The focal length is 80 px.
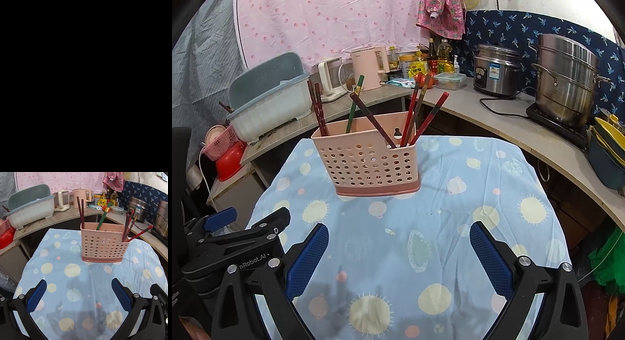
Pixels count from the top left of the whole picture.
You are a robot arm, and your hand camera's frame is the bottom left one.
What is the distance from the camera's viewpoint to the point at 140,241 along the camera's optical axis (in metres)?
0.429

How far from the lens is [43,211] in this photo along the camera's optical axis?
0.482 m

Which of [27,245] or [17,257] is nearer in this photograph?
[17,257]

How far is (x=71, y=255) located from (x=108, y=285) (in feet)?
0.654

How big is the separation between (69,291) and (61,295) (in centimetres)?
3.1

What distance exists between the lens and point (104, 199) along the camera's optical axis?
31.03 inches

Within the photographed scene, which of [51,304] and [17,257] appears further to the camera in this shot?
[17,257]

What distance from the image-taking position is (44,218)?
0.552m

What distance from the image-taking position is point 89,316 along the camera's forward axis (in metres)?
0.187

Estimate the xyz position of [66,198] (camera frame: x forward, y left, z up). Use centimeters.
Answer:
(63.3, 16.4, 58.6)

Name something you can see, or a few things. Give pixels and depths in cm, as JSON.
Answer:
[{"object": "table", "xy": [57, 275], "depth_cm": 28.4}, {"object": "pink perforated utensil caddy", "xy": [102, 247], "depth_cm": 27.7}]

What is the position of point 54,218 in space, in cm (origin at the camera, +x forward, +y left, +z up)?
(54.4, 22.5, 29.7)

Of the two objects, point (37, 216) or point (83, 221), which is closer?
point (83, 221)

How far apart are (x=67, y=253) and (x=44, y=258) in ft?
0.361

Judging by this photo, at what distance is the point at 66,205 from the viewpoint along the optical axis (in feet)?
2.247

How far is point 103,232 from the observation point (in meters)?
0.230

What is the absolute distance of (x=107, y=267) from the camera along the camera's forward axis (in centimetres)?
31.3

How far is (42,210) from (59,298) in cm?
59.0
